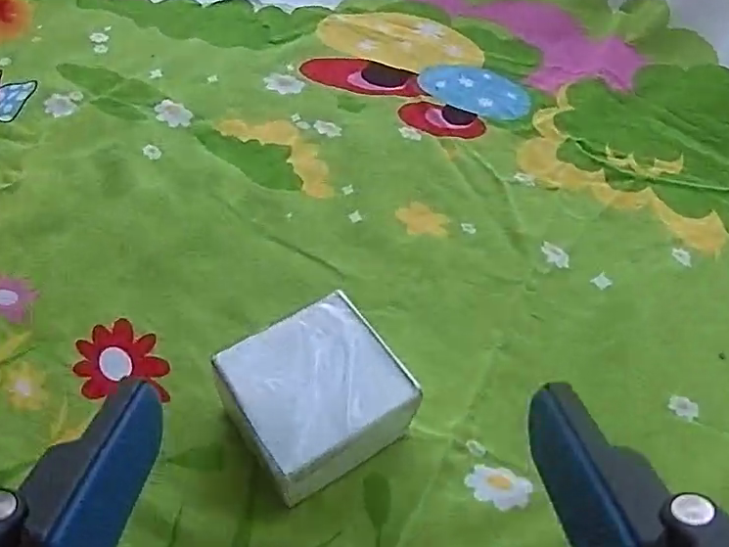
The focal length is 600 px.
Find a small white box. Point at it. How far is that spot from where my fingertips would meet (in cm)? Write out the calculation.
Where the fingertips would meet: pixel (352, 388), depth ≈ 12.9 cm
Small white box: pixel (316, 405), depth ≈ 14.9 cm
Ahead = object depth - fingertip depth = 14.9 - 12.9 = 2.0 cm
Right of the fingertips ≈ -0.9 cm
Down from the fingertips ≈ 1.0 cm
Straight-line distance = sqrt(ahead^2 + right^2 + down^2) = sqrt(2.0^2 + (-0.9)^2 + 1.0^2) = 2.4 cm
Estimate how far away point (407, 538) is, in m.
0.156
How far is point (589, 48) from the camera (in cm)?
30.3
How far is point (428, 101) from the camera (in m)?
0.281
